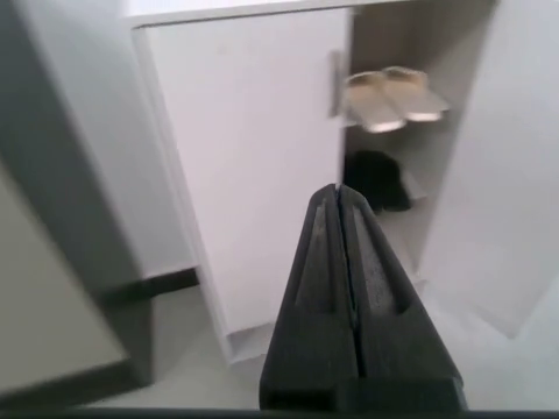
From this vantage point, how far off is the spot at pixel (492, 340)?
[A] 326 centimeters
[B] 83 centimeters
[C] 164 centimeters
[B]
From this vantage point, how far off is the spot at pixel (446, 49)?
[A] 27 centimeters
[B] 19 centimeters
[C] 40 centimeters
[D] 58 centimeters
[D]
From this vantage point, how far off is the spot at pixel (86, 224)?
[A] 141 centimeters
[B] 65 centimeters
[B]
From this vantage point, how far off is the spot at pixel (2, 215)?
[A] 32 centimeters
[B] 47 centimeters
[B]
